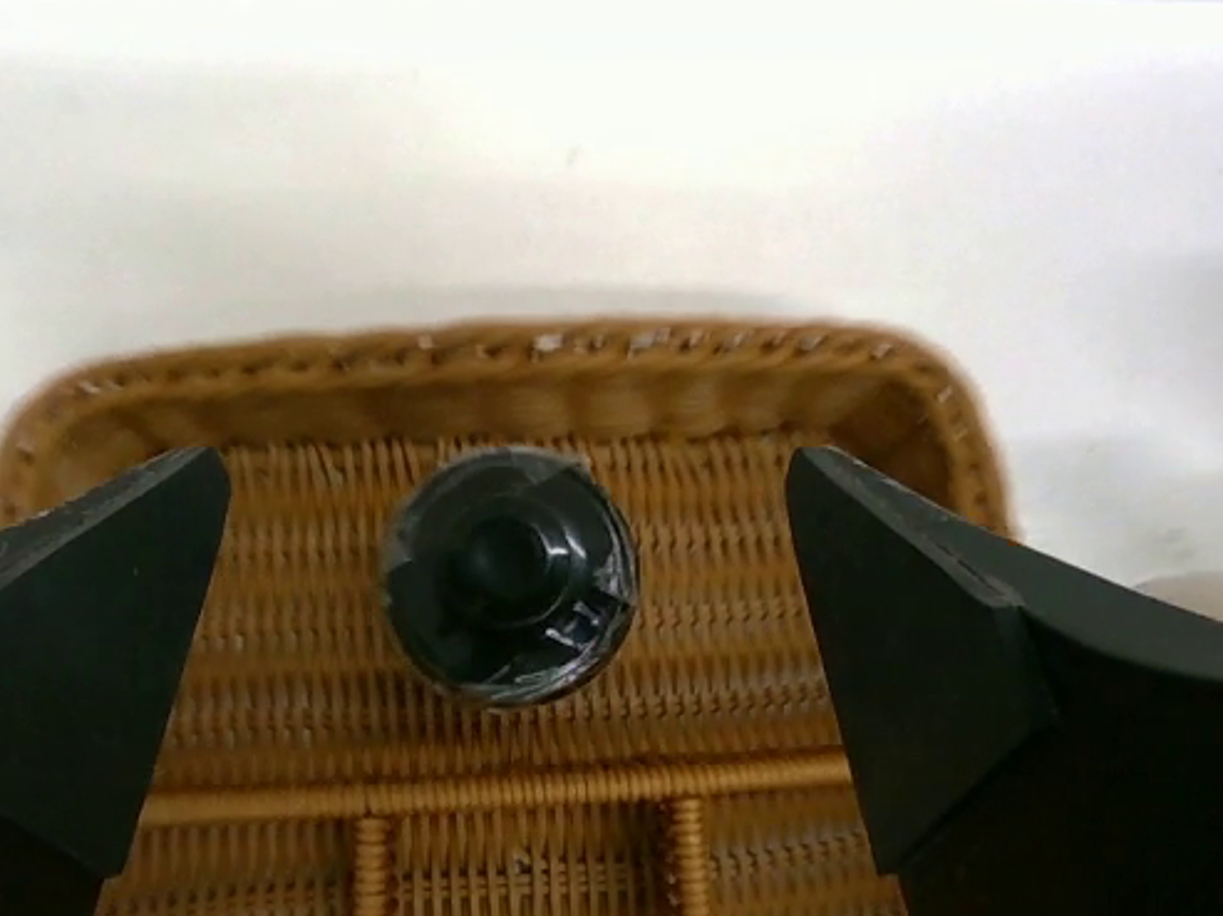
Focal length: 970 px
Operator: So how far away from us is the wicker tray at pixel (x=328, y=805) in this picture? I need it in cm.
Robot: It's about 24.5 cm away.
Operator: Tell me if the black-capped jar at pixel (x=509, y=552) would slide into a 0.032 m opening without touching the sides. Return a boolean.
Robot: False
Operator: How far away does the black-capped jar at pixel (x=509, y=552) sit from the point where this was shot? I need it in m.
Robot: It's about 0.206 m away.
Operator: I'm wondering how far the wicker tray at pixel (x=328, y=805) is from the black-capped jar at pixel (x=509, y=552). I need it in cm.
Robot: It's about 9.5 cm.
